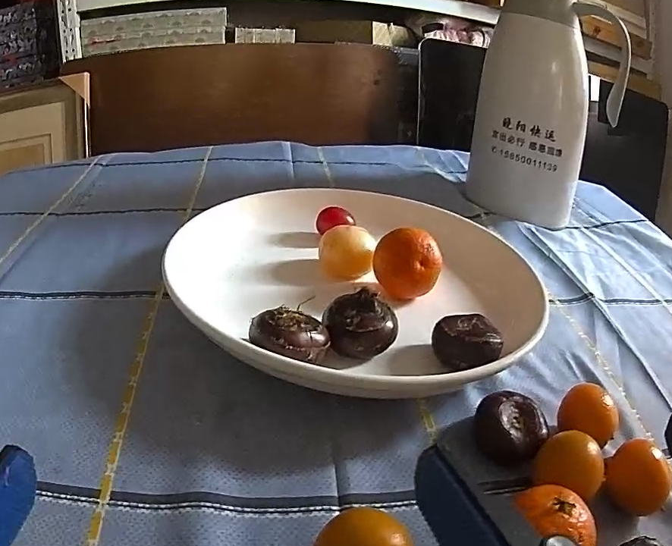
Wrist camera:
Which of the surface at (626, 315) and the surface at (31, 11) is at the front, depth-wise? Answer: Should be the surface at (626, 315).
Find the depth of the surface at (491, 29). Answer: The camera is 1.274m from the surface at (491, 29).
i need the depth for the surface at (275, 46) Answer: Roughly 1.119m.
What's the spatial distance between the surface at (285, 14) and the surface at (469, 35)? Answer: Roughly 0.540m.
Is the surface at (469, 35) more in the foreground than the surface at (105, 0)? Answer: no
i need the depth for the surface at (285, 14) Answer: Somewhere near 1.169m.
